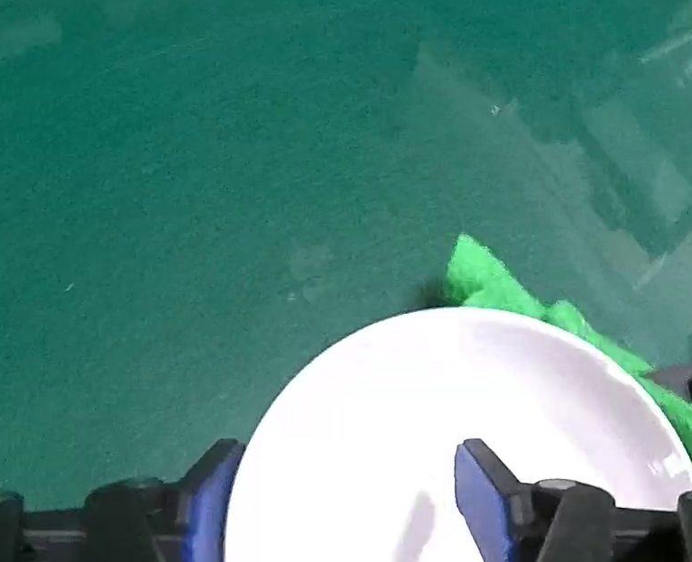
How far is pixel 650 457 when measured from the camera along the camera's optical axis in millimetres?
148

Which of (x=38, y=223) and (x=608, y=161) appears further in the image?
(x=608, y=161)

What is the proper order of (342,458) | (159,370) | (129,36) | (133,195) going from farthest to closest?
(129,36) > (133,195) > (159,370) > (342,458)

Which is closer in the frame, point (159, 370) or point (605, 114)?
point (159, 370)

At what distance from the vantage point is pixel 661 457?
14.7 cm

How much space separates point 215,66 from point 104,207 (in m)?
0.079

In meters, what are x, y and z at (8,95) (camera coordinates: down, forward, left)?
(-0.072, 0.230, 0.131)

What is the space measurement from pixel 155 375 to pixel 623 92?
0.815 ft

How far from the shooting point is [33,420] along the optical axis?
0.566ft

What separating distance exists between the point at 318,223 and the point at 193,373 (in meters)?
0.067

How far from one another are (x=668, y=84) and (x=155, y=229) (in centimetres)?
26.3

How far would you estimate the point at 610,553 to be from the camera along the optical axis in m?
0.077

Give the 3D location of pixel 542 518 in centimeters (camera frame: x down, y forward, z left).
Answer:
(3.8, 9.9, -3.1)

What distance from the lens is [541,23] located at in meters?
0.312

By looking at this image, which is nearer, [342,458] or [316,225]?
[342,458]

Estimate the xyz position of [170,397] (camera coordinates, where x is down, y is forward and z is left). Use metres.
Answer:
(0.033, 0.184, 0.050)

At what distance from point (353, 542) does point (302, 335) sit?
7.8 cm

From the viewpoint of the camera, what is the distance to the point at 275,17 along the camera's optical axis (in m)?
0.275

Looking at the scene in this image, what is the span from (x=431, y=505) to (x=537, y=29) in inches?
9.87

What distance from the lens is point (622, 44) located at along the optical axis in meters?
0.319

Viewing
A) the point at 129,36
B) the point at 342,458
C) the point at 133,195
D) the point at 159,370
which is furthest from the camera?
the point at 129,36

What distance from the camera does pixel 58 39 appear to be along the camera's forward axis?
248 millimetres

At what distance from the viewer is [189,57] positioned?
25.4 cm
